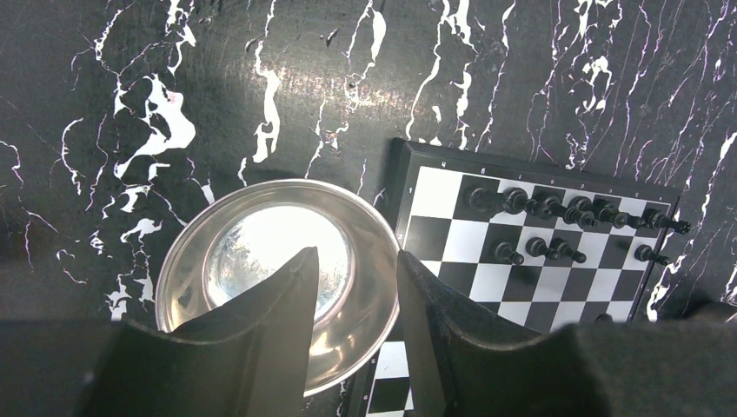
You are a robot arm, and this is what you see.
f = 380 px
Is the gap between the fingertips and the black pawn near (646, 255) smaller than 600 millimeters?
Yes
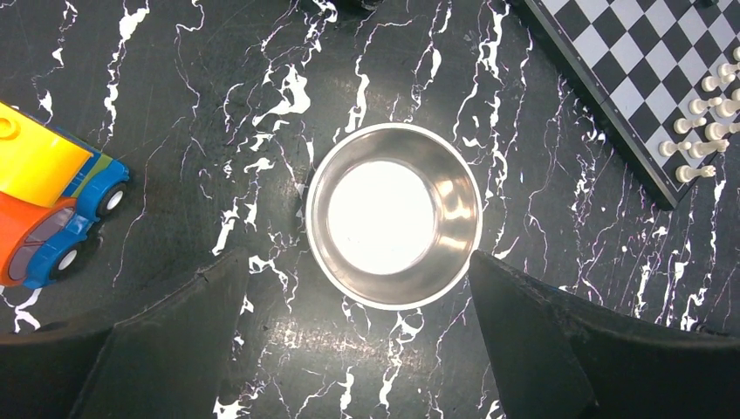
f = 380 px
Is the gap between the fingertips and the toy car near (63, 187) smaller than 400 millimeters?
Yes
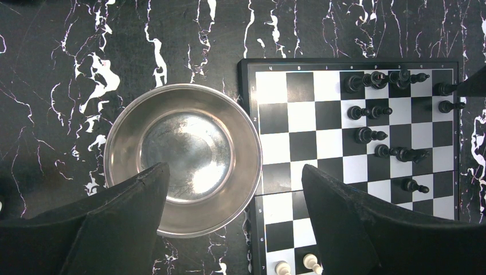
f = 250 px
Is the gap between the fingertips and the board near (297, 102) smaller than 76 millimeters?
No
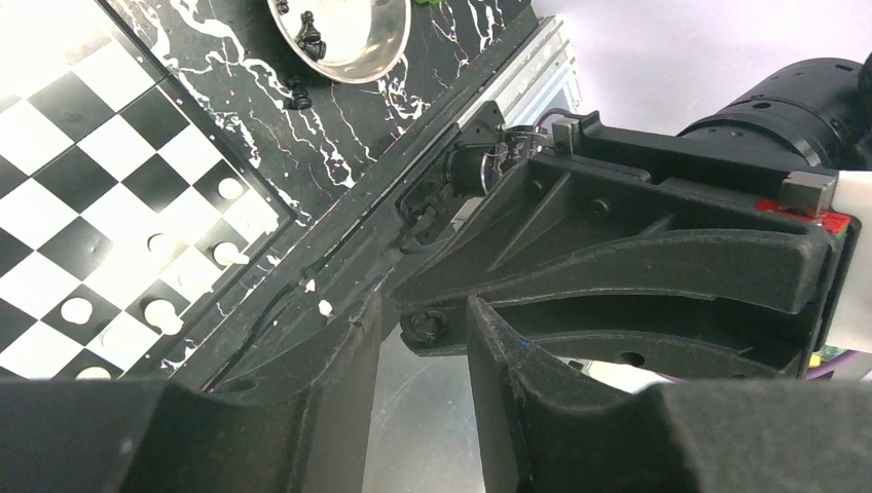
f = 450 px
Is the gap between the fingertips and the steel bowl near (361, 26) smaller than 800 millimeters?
Yes
